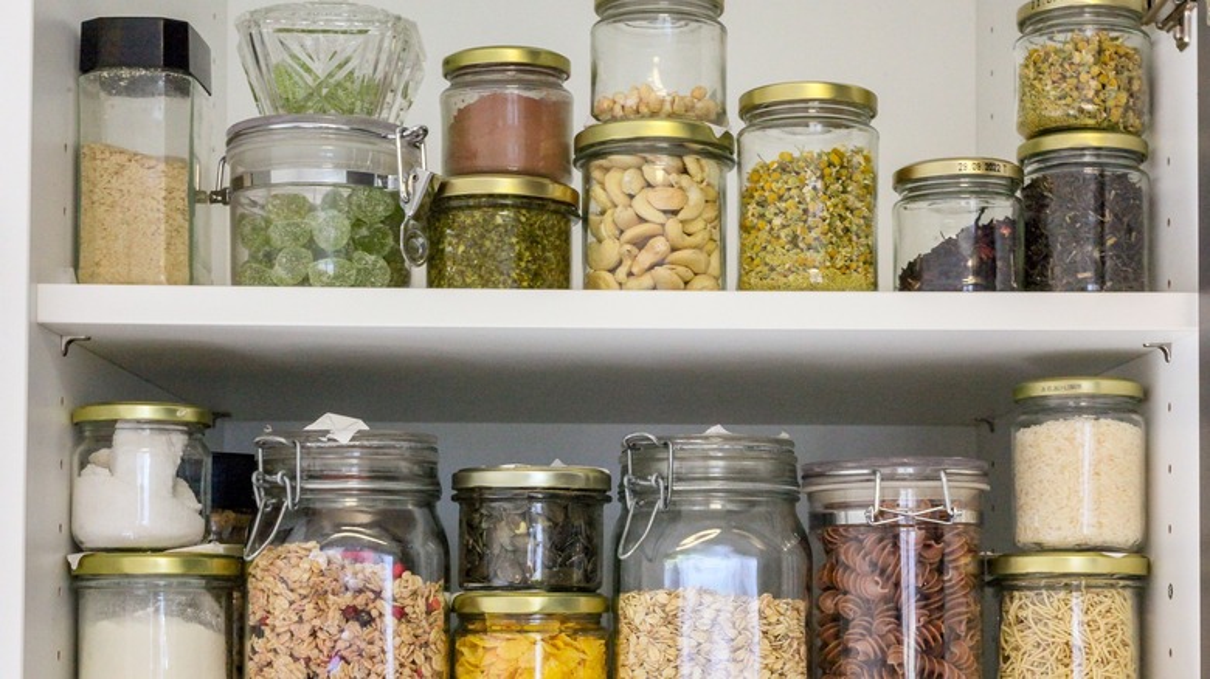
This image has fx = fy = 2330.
Operator: Is the clear glass container at <141, 154> in excess of 0.6 meters from the lens? Write 1 for yes and 0 for no.
Robot: 1
Operator: distance camera the jar of green dried herbs at <808, 188>
Robot: Approx. 1.24 meters.
Operator: Camera distance of the spot at <45, 425>?
Robot: Approx. 1.18 meters.
Operator: How far would I have to move to get from the jar of white powder at <1080, 464> to the jar of cashew nuts at <653, 203> in a straight line?
Robot: Approx. 0.26 meters.
